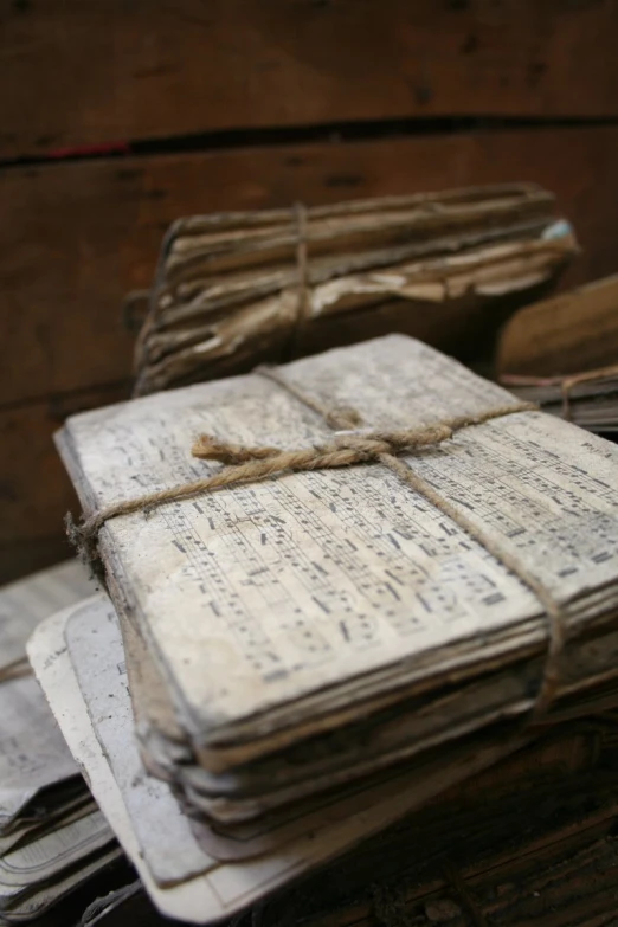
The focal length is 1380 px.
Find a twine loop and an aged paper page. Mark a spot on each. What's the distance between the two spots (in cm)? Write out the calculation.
Twine loop: at (336, 457), depth: about 40.1 cm
Aged paper page: at (139, 804), depth: about 36.3 cm
Difference in the image plane: about 10.5 cm
Depth difference = 40.1 - 36.3 = 3.8 cm
Distance = sqrt(difference in the image plane^2 + depth difference^2) = sqrt(10.5^2 + 3.8^2) = 11.2 cm
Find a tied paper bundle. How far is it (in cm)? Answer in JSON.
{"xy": [345, 279], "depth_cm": 50.9}
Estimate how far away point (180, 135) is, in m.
0.586
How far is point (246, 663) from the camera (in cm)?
32.2
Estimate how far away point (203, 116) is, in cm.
58.5
